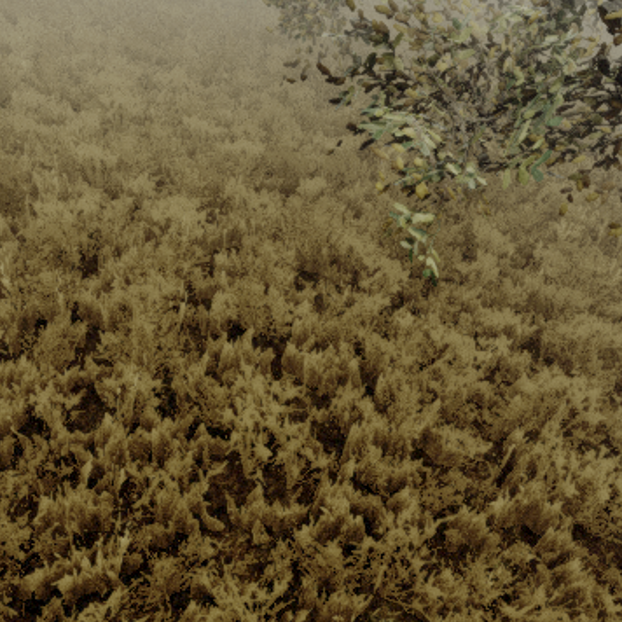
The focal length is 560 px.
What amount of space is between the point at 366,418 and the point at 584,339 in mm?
2688

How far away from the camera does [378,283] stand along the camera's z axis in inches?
251

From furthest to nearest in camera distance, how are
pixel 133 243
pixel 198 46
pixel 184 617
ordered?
pixel 198 46
pixel 133 243
pixel 184 617

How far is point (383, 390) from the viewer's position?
15.9ft

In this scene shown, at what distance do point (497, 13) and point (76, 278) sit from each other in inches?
195

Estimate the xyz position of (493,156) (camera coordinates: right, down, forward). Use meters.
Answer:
(3.32, -2.82, 10.02)

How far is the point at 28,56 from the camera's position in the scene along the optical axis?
10.3 meters

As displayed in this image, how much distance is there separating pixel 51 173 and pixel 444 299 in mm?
4971

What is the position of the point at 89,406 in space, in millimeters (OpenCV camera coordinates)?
(-1773, 756, 4546)

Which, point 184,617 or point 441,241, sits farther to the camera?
point 441,241

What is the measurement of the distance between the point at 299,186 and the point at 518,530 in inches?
211

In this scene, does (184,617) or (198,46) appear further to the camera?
(198,46)

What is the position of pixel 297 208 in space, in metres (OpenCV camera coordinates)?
(-0.15, -1.23, 6.65)

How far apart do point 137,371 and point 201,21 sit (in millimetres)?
12296

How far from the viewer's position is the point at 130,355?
4.63 m

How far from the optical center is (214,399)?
4.34 metres

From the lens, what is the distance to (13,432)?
423cm

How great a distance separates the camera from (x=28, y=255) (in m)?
5.54

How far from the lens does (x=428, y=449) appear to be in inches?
184

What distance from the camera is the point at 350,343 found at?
5.19 meters

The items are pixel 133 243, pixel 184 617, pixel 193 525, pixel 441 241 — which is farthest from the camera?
pixel 441 241

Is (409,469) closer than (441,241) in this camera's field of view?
Yes

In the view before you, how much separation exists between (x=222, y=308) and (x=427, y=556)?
9.04 ft
